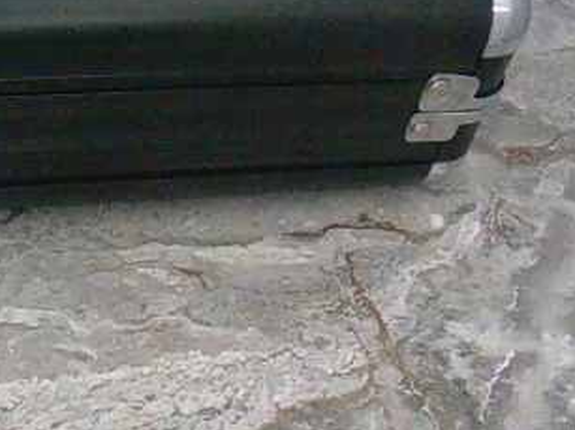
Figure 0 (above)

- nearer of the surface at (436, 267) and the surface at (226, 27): surface at (226, 27)
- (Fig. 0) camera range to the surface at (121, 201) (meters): 0.201
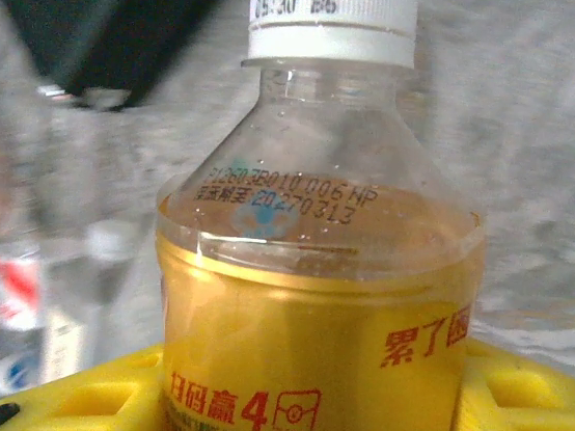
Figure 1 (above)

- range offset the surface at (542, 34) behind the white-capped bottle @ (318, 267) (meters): 0.104
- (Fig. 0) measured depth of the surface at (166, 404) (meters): 0.164
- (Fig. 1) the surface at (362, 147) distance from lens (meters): 0.070
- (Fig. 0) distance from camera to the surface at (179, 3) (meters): 0.160
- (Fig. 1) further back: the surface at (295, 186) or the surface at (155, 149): surface at (155, 149)
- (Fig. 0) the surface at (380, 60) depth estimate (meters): 0.175
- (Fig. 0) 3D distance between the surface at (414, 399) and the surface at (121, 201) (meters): 0.093
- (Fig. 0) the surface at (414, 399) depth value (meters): 0.176
